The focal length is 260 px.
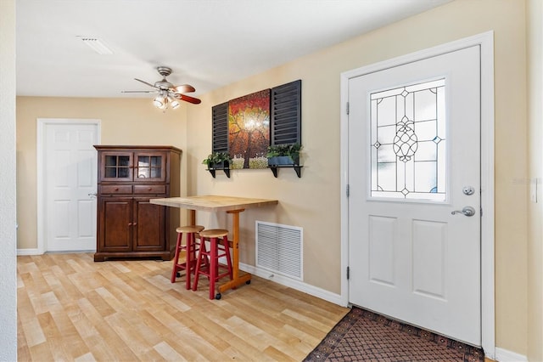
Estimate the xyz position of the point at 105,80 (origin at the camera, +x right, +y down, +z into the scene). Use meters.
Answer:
(-2.20, -1.34, 3.48)

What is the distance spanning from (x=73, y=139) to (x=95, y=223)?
1.41 meters

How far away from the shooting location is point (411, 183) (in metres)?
2.12

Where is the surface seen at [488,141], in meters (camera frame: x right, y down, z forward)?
(1.47, -0.27, 1.78)

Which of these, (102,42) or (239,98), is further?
(239,98)

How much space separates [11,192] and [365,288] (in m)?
2.45

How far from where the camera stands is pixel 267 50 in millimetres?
2662

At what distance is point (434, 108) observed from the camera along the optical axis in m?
2.00

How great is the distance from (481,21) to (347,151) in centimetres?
128

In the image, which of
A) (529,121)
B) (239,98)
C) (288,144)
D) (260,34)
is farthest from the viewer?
(239,98)

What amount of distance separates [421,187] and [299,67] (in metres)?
1.73

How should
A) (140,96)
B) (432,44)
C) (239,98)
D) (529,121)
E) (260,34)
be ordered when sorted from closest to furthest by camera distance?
(529,121) → (432,44) → (260,34) → (239,98) → (140,96)

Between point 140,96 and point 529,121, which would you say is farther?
point 140,96

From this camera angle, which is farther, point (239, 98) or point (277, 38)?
point (239, 98)

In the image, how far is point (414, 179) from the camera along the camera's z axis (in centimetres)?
210

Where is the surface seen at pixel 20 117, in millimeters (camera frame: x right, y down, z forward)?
(-3941, -994, 4117)

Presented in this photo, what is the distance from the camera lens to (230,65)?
3.01m

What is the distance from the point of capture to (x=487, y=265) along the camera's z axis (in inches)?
70.0

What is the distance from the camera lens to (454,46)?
190 centimetres

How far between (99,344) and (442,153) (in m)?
2.88

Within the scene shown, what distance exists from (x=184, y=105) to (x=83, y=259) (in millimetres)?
2790

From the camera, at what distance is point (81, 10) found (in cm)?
202

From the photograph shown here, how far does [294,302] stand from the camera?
255cm
